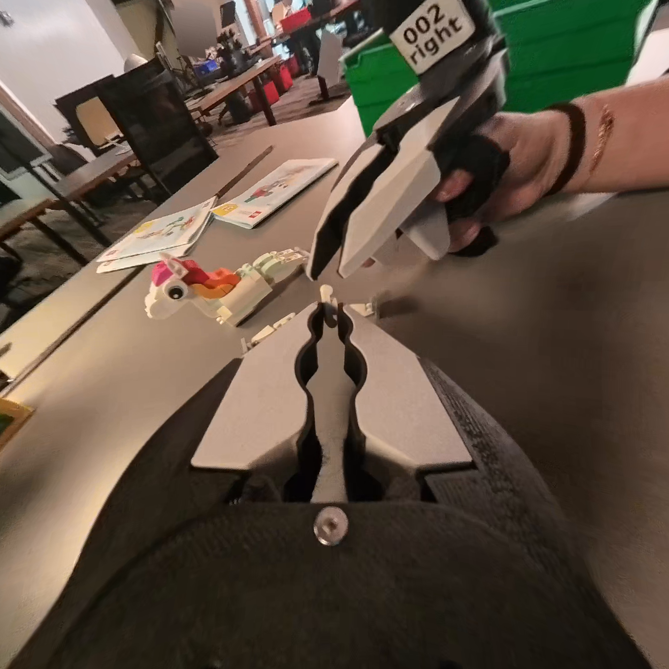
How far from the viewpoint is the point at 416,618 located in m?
0.040

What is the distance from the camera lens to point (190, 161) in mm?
1838

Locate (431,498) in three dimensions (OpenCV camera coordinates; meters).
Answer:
(0.021, 0.035, 0.060)

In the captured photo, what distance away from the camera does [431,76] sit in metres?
0.175

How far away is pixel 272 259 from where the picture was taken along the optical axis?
0.853ft

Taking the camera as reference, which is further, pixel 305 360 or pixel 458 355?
pixel 458 355

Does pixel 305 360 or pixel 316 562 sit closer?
pixel 316 562

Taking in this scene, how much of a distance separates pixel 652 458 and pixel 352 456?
133 mm

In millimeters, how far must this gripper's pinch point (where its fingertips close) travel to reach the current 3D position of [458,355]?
87

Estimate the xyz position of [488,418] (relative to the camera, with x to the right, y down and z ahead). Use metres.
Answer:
(0.041, 0.023, 0.075)

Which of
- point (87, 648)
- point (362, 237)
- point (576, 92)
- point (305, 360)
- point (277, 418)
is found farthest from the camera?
point (576, 92)

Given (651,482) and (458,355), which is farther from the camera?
(458,355)

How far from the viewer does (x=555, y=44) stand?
0.252 metres

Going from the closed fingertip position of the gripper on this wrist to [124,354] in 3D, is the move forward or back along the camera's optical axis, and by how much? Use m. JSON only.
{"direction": "forward", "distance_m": 0.136}

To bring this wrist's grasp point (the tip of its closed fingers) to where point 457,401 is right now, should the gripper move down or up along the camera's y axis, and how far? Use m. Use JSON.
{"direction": "down", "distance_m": 0.034}

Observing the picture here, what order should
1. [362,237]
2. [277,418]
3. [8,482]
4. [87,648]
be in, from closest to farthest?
[87,648], [277,418], [362,237], [8,482]

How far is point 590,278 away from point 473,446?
0.184 meters

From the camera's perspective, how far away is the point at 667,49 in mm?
328

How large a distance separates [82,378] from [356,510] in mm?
349

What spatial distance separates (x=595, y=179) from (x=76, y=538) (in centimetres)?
41.6

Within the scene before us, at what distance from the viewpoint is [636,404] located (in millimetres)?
134

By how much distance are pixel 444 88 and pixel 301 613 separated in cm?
20.6

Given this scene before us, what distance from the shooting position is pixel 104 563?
0.048 m

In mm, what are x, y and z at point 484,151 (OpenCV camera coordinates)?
(75, -91, 140)

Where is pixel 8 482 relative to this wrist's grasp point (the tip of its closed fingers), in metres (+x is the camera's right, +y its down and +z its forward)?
(-0.266, 0.136, 0.077)

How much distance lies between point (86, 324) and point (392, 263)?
1.250 ft

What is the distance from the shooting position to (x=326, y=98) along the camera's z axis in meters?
3.720
